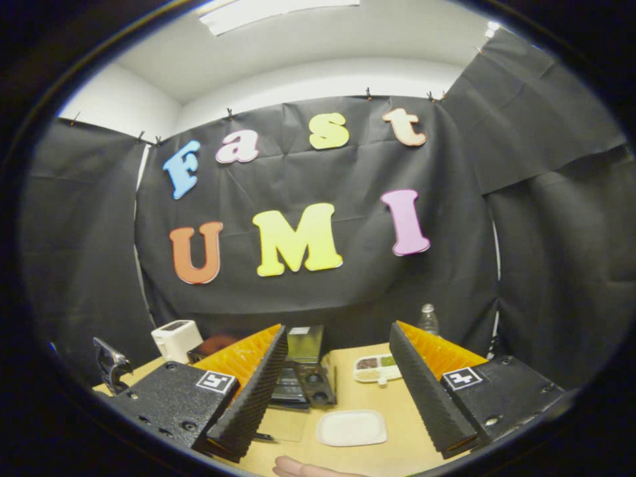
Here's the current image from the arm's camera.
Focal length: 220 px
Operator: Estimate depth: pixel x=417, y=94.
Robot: 95.1 cm.
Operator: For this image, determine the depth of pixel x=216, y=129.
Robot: 96.3 cm.
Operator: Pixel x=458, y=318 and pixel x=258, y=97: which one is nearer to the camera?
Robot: Pixel x=458, y=318.
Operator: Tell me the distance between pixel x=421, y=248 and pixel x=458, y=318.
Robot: 41.6 cm.
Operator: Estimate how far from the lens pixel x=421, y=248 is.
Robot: 80.0 cm.
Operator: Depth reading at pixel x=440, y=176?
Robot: 82.9 cm.
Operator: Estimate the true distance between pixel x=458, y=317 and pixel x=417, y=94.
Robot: 147.2 cm.
